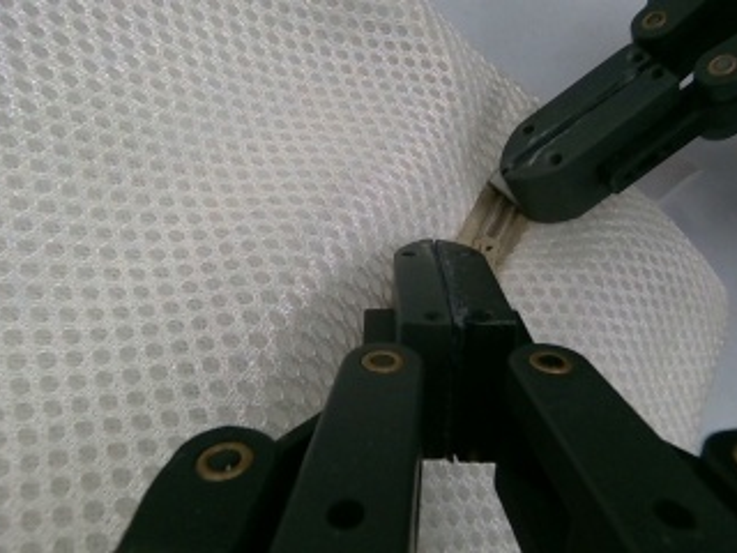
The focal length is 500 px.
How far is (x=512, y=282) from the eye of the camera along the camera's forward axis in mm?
116

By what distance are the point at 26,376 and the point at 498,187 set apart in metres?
0.114

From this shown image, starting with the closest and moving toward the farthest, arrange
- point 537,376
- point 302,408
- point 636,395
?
point 537,376 → point 302,408 → point 636,395

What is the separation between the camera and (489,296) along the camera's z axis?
0.085m

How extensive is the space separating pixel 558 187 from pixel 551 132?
1.4 cm

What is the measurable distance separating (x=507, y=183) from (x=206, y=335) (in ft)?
0.256

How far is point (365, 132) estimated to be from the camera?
0.424ft

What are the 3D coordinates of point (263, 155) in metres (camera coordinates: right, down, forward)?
(-0.025, -0.029, 0.119)

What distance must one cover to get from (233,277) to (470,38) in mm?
111

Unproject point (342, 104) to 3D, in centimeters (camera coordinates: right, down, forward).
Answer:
(-0.7, -4.5, 13.0)

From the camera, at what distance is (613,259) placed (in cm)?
13.5

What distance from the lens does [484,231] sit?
128mm

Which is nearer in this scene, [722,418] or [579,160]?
[579,160]

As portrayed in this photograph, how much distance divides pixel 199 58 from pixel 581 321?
4.45 inches

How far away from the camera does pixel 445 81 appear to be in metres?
0.137

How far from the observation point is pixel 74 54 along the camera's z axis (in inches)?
4.24

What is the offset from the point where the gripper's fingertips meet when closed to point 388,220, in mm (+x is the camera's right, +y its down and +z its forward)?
(-9, -16, 13)

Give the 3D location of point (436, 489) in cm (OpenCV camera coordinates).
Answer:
(1.3, 4.1, 9.5)

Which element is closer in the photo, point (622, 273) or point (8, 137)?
point (8, 137)

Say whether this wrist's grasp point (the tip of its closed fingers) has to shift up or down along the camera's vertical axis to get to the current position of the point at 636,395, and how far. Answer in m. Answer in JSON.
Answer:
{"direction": "down", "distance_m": 0.027}

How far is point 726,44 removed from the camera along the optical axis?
4.04 inches

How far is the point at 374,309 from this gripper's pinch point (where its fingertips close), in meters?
0.020

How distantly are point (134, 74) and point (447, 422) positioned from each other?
9.9 cm

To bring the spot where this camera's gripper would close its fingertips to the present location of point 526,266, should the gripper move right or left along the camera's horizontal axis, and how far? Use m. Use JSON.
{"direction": "right", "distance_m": 0.026}

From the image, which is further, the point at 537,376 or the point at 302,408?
the point at 302,408

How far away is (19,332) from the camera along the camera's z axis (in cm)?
9.2

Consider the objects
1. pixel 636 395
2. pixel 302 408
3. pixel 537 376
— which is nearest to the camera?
pixel 537 376
